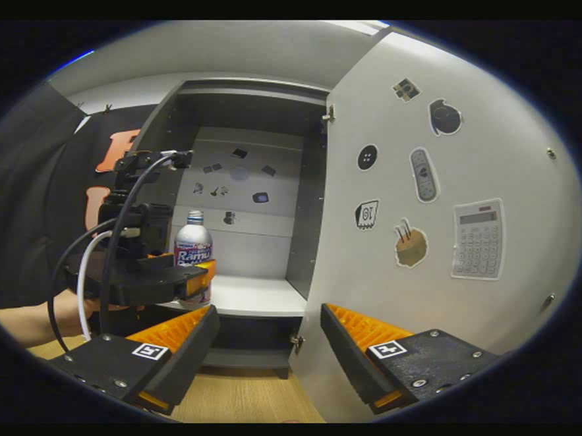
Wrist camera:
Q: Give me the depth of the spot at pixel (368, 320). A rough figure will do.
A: 0.11 m
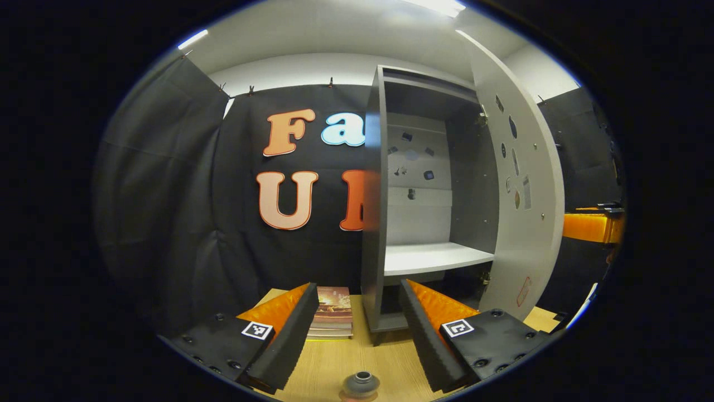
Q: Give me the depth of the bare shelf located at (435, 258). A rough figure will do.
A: 0.46 m
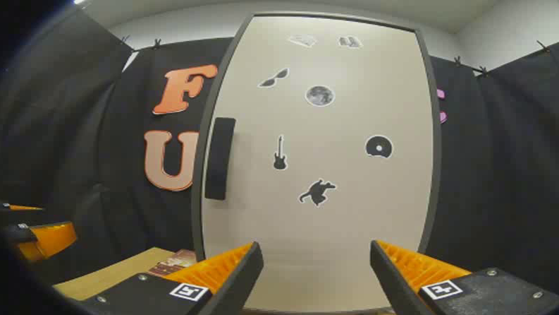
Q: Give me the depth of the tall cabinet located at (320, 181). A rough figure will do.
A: 0.32 m
